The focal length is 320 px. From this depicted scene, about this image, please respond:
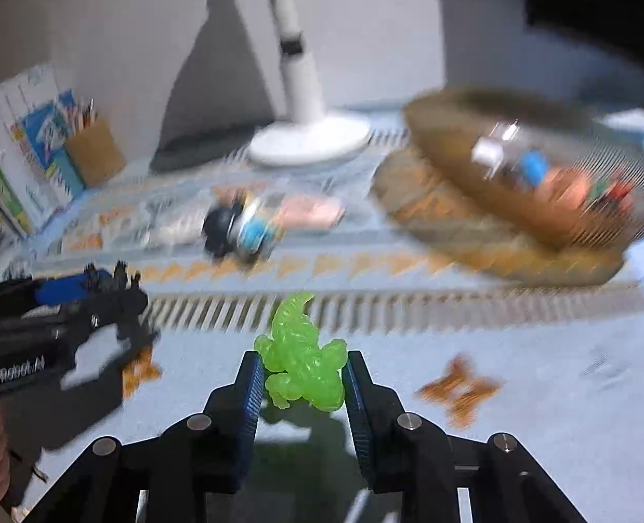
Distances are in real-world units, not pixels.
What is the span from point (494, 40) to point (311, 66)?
0.276 metres

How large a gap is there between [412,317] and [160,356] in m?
0.164

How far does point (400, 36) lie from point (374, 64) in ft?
0.198

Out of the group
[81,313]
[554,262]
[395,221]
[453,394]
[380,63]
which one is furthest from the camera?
[380,63]

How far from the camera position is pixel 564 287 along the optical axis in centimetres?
17.5

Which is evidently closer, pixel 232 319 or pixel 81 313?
pixel 81 313

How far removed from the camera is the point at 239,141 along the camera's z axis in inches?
18.21

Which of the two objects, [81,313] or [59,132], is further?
[59,132]

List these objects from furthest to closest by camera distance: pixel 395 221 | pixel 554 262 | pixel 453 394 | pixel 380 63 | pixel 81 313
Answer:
pixel 380 63
pixel 395 221
pixel 554 262
pixel 453 394
pixel 81 313

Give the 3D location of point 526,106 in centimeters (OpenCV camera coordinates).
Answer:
(24.7, -18.7, 29.3)

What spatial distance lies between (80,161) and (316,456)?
615 millimetres

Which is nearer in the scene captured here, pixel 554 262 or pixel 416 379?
pixel 416 379

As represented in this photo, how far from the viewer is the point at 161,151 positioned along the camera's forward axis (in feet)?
1.710

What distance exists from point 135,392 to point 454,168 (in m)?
0.246

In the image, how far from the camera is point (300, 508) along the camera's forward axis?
0.113 metres

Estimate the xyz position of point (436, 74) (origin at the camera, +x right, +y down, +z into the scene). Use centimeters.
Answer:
(17.2, -27.6, 39.4)

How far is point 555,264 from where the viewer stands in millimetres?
191

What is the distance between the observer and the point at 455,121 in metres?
0.307

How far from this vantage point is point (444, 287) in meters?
0.195

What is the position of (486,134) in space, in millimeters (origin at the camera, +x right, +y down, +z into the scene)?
(192, -148, 318)

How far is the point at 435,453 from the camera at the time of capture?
0.062 metres

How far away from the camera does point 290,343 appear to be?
0.362 feet

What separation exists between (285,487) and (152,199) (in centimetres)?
37.9
